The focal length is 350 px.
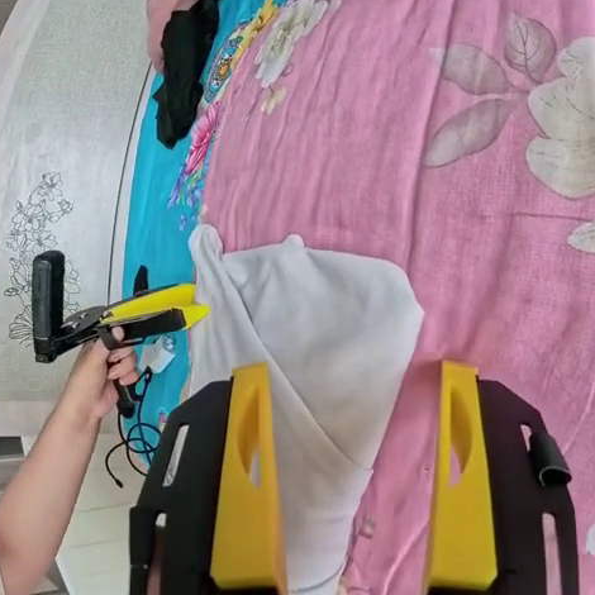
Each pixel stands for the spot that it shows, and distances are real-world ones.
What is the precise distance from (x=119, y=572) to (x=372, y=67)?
1.807m

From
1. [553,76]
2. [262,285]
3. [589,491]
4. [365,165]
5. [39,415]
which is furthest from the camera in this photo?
[39,415]

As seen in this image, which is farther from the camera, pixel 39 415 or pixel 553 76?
pixel 39 415

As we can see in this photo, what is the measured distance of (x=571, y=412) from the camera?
111 mm

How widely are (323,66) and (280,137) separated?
75 mm

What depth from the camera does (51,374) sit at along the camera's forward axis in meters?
0.843

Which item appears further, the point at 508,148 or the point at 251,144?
the point at 251,144

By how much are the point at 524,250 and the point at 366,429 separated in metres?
0.134

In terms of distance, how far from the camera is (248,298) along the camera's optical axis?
0.319 m

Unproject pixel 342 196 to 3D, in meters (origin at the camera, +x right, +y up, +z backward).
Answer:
(0.029, 0.070, -0.241)

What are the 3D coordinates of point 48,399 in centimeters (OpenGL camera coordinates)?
(-70.7, -24.5, -84.6)

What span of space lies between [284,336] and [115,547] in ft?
4.893

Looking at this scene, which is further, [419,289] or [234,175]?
[234,175]

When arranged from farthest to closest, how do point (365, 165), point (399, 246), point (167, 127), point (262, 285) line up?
point (167, 127) > point (262, 285) > point (365, 165) > point (399, 246)

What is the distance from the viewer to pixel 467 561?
48mm

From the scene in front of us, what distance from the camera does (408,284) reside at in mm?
188

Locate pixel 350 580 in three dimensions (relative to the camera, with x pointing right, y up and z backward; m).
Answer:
(0.031, -0.200, -0.199)

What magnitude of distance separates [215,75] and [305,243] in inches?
18.98

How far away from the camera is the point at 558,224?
124 mm

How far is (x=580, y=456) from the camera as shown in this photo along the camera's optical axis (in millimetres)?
104

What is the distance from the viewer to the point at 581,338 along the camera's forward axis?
0.368 feet

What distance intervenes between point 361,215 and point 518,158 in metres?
0.104

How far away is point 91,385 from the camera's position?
35.1cm
